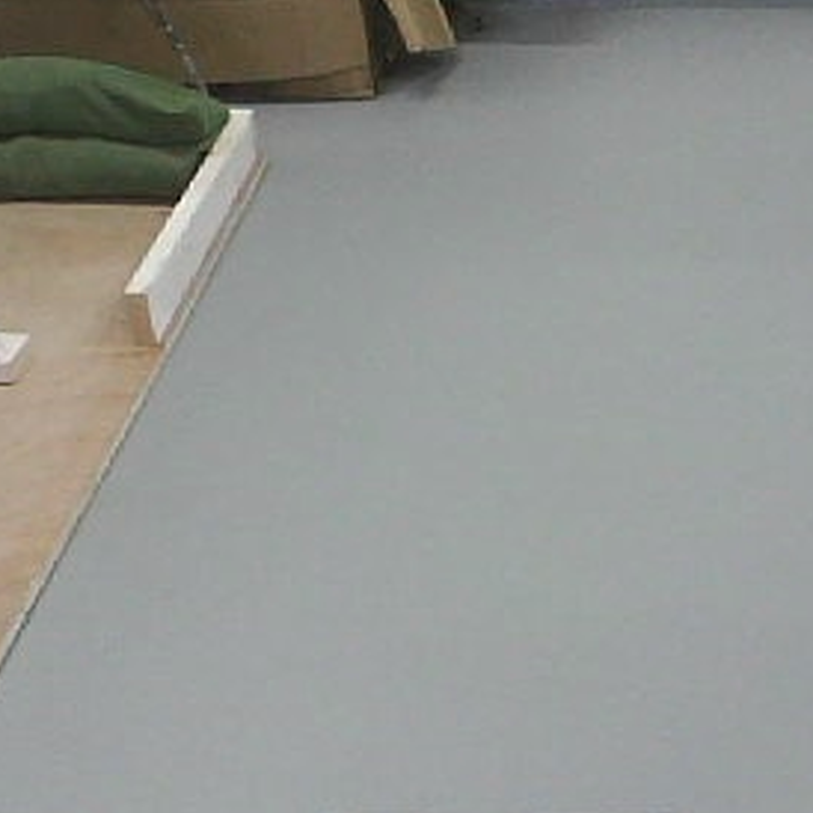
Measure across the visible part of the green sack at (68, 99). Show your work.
True span ≈ 11.9 cm
Edges: (67, 136), (70, 59)
Span in the image = √((70 - 67)² + (136 - 59)²) = 77 px
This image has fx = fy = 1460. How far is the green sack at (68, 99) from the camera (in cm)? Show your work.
Depth = focal length · true span / span in the image = 1460 · 11.9 / 77 = 225.6 cm
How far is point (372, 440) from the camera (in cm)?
182.3
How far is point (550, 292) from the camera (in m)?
2.13
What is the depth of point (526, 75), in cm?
283.7
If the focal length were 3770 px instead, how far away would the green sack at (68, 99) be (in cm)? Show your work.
Depth = focal length · true span / span in the image = 3770 · 11.9 / 77 = 582.6 cm
